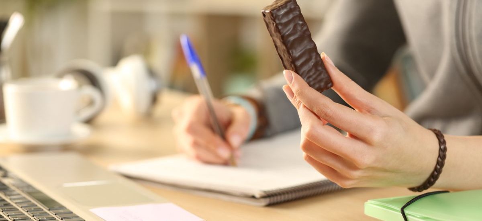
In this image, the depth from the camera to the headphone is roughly 50.2 in.
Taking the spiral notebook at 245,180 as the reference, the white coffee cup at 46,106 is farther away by 7.0 in.
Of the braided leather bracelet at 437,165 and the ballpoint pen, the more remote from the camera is the ballpoint pen.
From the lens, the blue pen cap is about 37.6 in away.
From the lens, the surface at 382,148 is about 27.2 in away.
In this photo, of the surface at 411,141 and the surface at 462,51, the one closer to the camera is the surface at 411,141.
